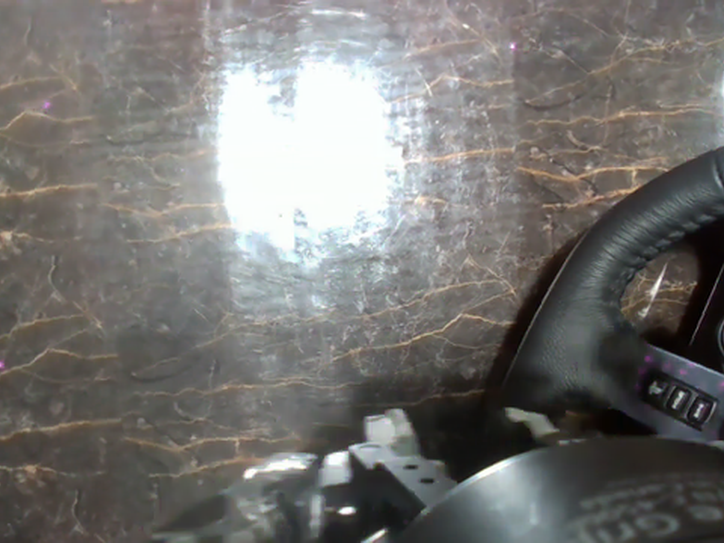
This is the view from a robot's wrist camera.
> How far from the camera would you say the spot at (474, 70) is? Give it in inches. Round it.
17
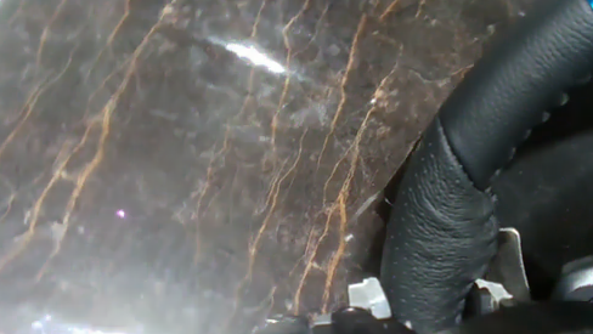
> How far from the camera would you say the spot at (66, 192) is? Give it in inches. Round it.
12
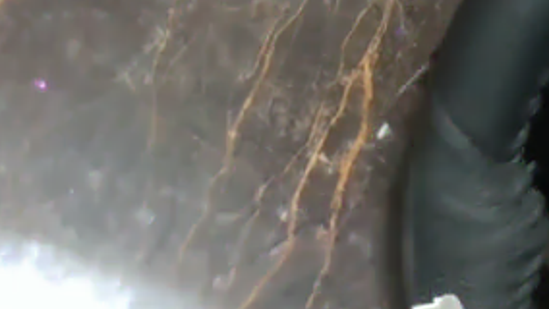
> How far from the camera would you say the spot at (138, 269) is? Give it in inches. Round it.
13
